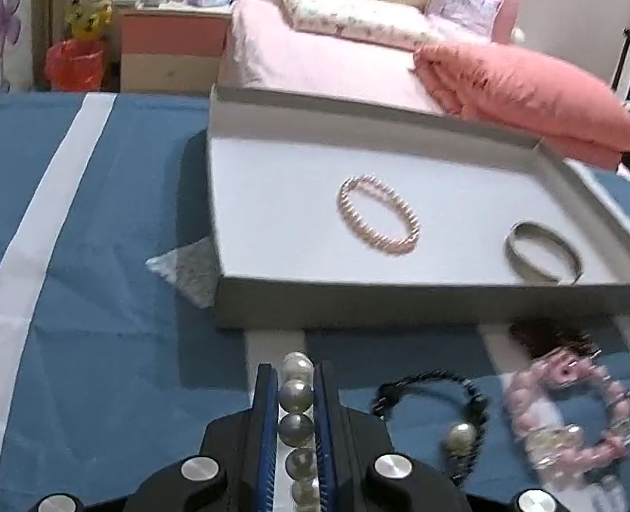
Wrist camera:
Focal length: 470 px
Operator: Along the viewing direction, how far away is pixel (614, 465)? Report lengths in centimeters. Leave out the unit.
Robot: 19.3
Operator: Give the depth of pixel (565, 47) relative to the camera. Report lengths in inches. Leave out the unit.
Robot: 93.5
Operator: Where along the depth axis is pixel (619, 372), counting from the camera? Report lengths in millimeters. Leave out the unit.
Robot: 246
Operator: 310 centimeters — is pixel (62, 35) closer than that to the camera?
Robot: Yes
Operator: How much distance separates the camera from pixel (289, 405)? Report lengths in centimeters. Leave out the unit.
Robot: 11.8
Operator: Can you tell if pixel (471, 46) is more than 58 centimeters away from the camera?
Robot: Yes
